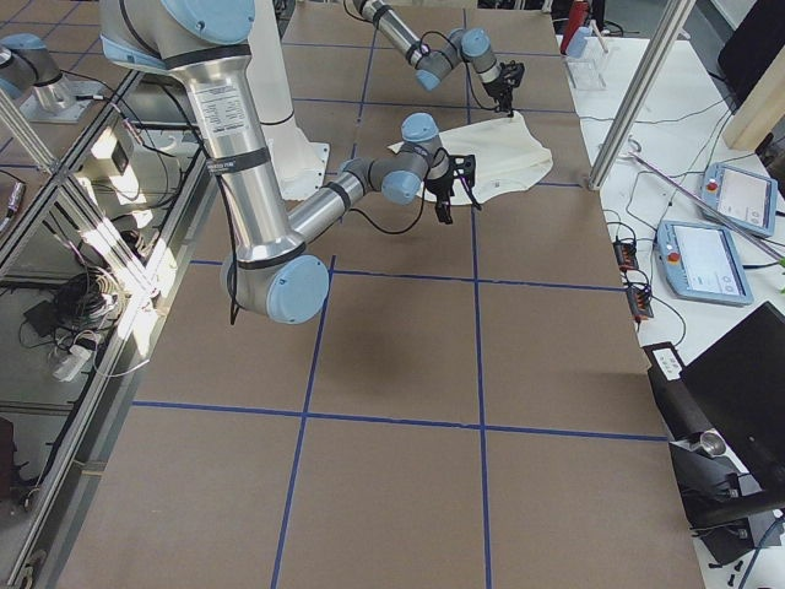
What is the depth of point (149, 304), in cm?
212.0
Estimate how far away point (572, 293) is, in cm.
121.4
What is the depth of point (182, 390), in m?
1.053
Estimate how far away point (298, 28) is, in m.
2.035
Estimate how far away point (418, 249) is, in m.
1.300
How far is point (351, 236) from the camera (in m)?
1.321
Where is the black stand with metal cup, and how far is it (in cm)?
(730, 518), 95.4 cm
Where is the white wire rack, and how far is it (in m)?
(586, 70), 2.009 m
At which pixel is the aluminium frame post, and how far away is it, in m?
(675, 21), 1.011 m
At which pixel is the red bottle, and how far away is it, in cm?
(575, 19), 197.8 cm
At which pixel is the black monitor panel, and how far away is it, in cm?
(739, 377), 86.1 cm
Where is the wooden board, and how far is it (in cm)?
(762, 112), 159.1 cm
